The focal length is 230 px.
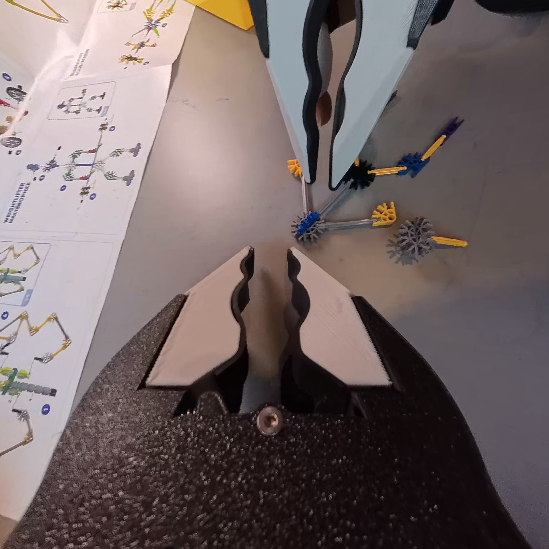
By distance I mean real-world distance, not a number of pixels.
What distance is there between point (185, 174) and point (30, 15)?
291mm

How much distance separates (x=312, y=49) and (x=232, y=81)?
0.14 metres

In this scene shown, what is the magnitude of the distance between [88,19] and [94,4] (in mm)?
26

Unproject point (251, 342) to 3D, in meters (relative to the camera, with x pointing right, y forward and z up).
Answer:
(-0.015, 0.147, -0.044)

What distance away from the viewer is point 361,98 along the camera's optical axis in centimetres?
10.6

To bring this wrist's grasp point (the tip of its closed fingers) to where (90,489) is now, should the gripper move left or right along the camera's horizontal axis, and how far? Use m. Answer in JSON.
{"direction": "left", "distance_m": 0.034}

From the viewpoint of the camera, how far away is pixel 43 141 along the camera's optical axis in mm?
239

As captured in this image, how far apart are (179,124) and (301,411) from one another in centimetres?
25.4

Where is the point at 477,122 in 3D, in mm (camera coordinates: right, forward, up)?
(142, 161, 106)

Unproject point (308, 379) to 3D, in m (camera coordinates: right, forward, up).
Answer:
(0.011, 0.072, -0.033)

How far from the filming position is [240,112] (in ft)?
0.67

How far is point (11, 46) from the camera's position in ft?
0.80

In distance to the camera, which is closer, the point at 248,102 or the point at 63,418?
the point at 63,418

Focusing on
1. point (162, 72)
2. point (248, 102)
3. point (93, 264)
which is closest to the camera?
point (93, 264)

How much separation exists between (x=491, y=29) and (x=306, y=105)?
197 millimetres

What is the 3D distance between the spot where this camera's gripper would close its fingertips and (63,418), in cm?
18.0

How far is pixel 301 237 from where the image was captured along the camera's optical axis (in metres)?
0.16

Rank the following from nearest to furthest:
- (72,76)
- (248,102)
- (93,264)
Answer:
1. (93,264)
2. (248,102)
3. (72,76)

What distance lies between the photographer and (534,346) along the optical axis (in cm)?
12.0

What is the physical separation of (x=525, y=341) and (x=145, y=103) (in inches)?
13.72

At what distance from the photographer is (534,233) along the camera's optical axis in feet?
0.45

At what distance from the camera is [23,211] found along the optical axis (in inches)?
8.50

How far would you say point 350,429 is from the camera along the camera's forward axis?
51 millimetres

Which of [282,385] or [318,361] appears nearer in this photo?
[318,361]

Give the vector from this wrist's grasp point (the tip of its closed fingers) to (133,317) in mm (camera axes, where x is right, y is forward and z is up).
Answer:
(-102, 14, -46)

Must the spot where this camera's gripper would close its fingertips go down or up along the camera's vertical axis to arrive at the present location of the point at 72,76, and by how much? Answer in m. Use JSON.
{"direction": "up", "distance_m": 0.211}
